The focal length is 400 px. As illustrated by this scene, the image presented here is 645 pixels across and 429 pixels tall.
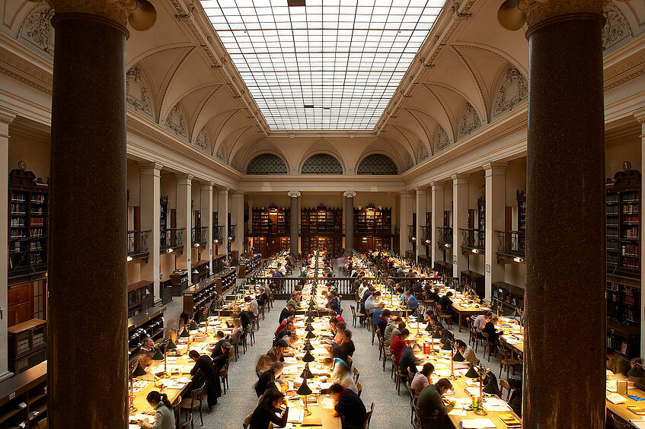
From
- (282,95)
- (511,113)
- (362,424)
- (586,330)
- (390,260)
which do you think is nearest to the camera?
(586,330)

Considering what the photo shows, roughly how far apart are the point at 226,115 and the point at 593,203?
676 inches

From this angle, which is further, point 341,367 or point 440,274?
point 440,274

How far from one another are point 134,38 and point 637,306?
1260 cm

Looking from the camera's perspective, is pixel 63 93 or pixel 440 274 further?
pixel 440 274

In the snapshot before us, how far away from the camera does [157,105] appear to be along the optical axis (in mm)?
12258

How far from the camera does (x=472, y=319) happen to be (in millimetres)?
10633

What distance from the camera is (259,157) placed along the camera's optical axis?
2656 cm

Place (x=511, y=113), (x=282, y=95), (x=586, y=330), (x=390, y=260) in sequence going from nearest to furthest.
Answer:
(x=586, y=330), (x=511, y=113), (x=282, y=95), (x=390, y=260)

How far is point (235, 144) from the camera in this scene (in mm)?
22375

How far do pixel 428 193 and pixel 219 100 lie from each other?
13.8 meters

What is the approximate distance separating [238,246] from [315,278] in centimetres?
1173

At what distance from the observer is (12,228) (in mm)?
8656

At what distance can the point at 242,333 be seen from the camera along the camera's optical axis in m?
9.43

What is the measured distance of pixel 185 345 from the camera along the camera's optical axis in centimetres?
779

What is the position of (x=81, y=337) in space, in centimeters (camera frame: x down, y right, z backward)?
(77, -150, -249)

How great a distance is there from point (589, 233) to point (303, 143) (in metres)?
23.1

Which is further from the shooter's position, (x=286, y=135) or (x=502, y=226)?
(x=286, y=135)

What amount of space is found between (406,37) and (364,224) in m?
19.1

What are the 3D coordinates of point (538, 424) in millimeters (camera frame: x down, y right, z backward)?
(1306, 1337, -2479)

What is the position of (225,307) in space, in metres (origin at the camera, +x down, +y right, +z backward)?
(2.51, -2.62, -10.75)

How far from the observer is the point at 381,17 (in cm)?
965

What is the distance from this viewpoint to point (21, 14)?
264 inches
